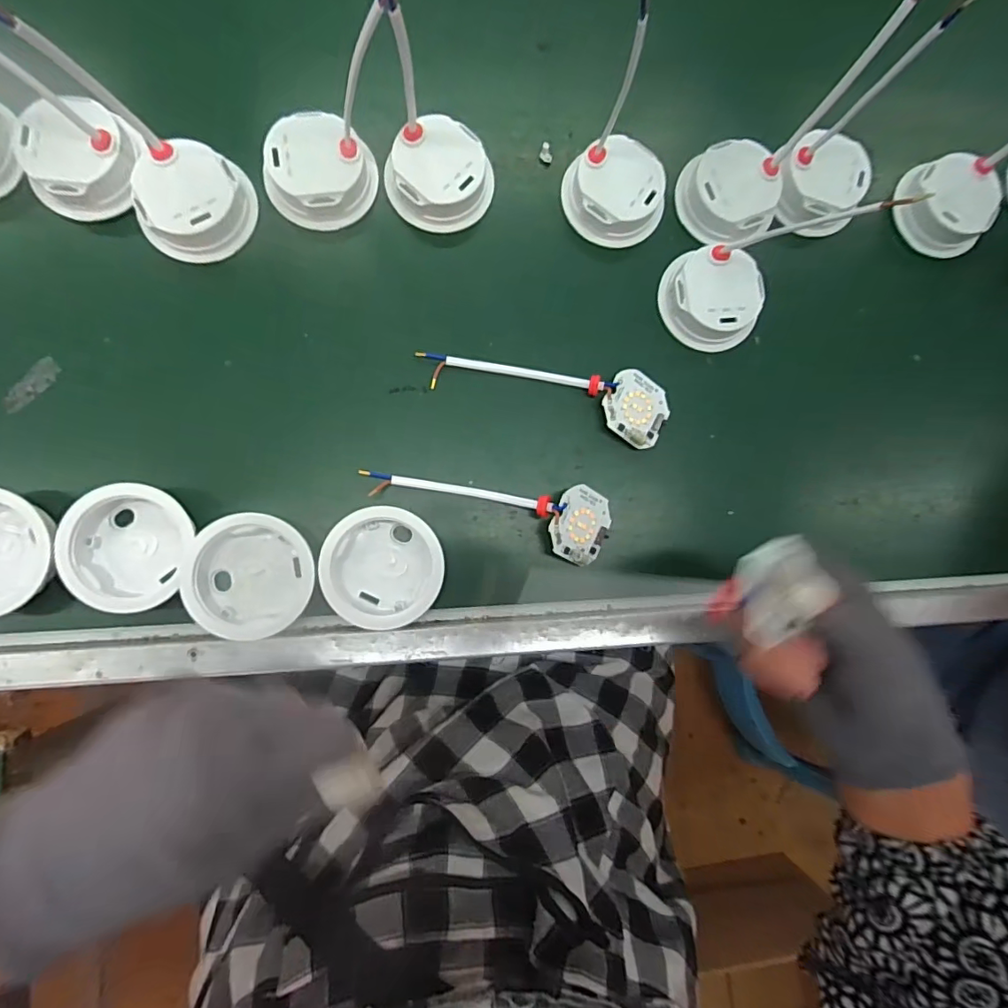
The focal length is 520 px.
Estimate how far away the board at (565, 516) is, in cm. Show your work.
Edges: (358, 470), (599, 553)
Real size ≈ 16.4 cm
Size in pixels = sqrt((599 - 358)^2 + (553 - 470)^2) = 255 px
Distance = focal length * real size / size in pixels = 520 * 16.4 / 255 = 33.4 cm
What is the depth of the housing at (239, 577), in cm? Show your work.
Edges: (179, 577), (315, 577)
Real size ≈ 8.2 cm
Size in pixels = 315 - 179 = 136 px
Distance = focal length * real size / size in pixels = 520 * 8.2 / 136 = 31.4 cm
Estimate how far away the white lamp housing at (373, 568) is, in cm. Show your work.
Edges: (317, 568), (445, 568)
Real size ≈ 7.9 cm
Size in pixels = 445 - 317 = 128 px
Distance = focal length * real size / size in pixels = 520 * 7.9 / 128 = 32.1 cm
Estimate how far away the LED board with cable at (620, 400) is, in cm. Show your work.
Edges: (415, 352), (664, 424)
Real size ≈ 17.4 cm
Size in pixels = sqrt((664 - 415)^2 + (424 - 352)^2) = 259 px
Distance = focal length * real size / size in pixels = 520 * 17.4 / 259 = 34.9 cm
